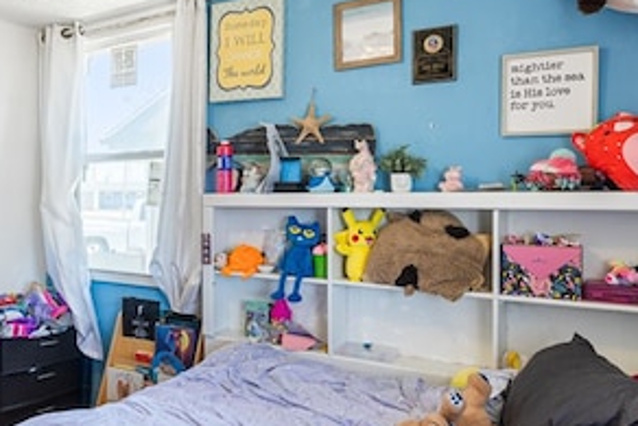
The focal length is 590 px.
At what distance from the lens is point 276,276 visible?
296 centimetres

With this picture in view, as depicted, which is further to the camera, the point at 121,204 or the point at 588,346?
the point at 121,204

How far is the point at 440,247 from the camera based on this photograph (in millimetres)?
2619

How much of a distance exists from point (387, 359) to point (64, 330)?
1999 mm

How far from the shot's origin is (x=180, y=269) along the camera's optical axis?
3268mm

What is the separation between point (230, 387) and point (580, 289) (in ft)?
4.47

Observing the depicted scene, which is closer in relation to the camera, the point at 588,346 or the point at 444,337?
the point at 588,346

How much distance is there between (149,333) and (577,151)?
92.4 inches

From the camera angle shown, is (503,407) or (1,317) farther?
(1,317)

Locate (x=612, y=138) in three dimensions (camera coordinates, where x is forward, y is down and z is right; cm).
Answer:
(232, -26, 99)

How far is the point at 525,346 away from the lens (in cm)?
262

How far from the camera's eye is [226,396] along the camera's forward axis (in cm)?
224

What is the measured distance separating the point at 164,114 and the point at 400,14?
1510 millimetres

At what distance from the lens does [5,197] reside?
3576 mm

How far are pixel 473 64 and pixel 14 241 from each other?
9.58 feet

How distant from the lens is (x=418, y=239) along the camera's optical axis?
2667mm

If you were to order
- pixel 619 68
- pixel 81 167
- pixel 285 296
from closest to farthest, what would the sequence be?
pixel 619 68 < pixel 285 296 < pixel 81 167

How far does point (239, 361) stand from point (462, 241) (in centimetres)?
107

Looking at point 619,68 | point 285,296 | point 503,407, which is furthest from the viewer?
point 285,296

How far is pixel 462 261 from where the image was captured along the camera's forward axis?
2592 millimetres

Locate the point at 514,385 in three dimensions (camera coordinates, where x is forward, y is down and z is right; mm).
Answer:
(2113, 574, 618)

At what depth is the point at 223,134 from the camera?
3.33 m

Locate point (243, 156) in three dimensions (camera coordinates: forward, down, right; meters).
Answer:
(3.24, -0.31, -0.43)
